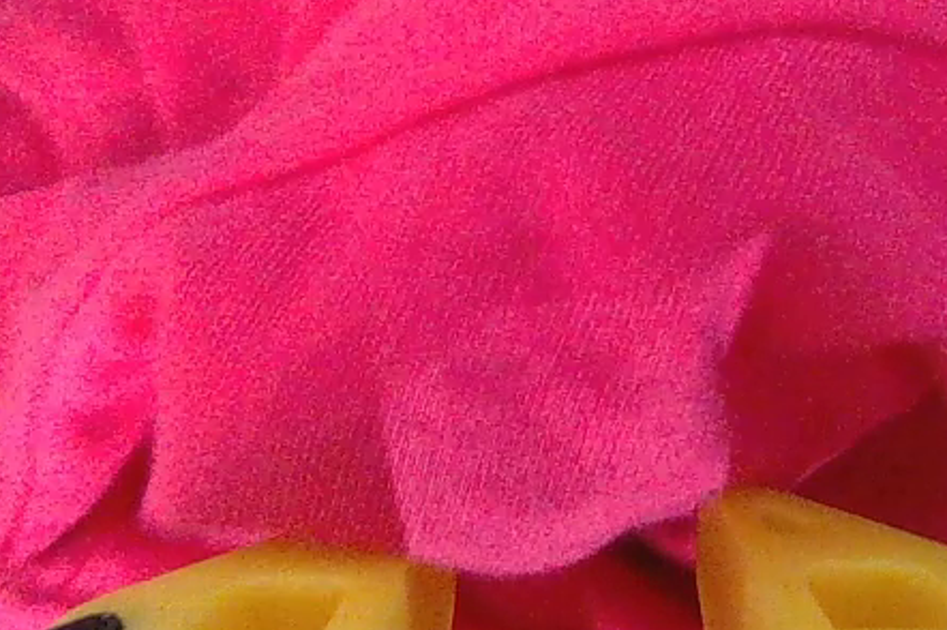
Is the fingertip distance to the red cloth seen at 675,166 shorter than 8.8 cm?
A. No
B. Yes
B
